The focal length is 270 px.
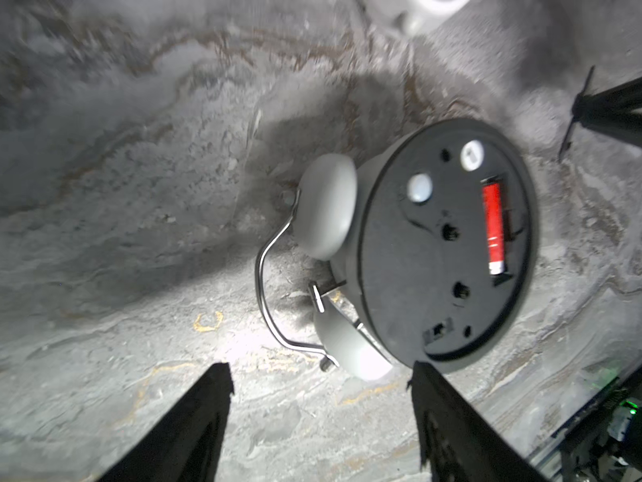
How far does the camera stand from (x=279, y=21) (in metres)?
0.14

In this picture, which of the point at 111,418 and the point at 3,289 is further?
the point at 111,418

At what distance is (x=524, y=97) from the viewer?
0.21 meters

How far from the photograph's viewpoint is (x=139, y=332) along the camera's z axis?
0.14 m

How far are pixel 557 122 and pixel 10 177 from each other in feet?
1.19

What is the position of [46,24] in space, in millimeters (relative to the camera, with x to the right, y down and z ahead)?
(-112, -83, 107)

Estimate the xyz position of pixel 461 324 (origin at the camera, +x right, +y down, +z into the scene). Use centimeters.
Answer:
(7.2, 3.9, 13.8)

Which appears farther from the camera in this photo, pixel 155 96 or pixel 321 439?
pixel 321 439

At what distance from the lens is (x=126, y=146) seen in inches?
4.81

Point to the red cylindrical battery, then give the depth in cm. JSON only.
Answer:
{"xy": [494, 227], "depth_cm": 14.1}

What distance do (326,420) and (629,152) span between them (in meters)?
0.39

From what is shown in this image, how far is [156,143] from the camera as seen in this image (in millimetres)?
126

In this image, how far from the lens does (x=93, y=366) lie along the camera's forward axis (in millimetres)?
130

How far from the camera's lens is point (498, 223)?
0.464ft

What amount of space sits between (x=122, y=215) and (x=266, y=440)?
0.14m

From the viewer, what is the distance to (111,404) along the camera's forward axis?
0.14 metres

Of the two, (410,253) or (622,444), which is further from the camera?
(622,444)

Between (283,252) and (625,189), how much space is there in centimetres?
37.5
